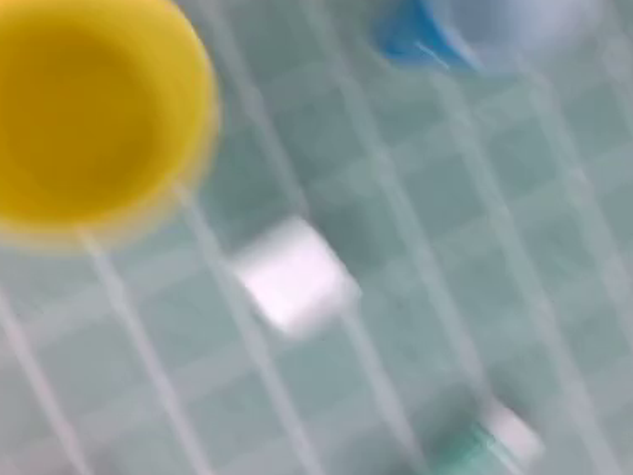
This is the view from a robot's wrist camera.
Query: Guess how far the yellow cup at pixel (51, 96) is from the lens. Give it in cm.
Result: 36.1 centimeters
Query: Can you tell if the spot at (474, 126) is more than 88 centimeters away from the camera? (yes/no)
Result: No
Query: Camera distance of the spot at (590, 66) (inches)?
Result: 18.4 inches
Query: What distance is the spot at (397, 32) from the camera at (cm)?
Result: 39.1 centimeters
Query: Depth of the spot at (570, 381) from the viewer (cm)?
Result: 47.6 centimeters
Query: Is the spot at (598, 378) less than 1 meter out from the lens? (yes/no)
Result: Yes
